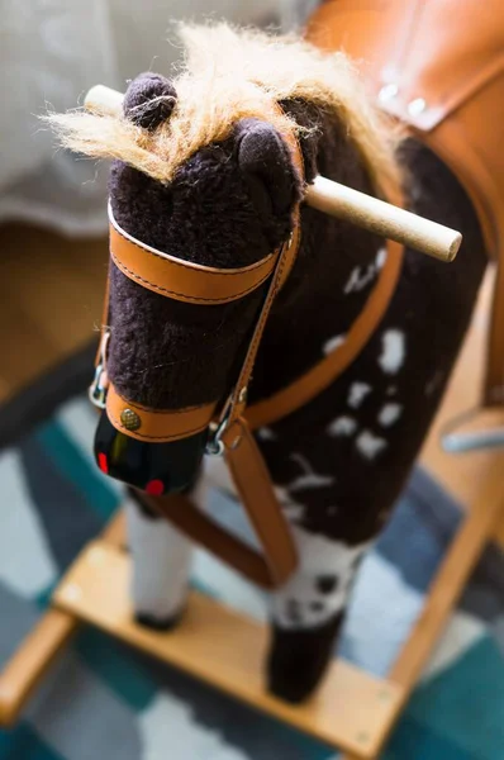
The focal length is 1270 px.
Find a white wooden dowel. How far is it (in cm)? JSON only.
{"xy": [342, 202], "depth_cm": 79.8}
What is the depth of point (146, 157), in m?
0.769
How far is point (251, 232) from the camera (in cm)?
78.2
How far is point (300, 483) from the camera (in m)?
1.010
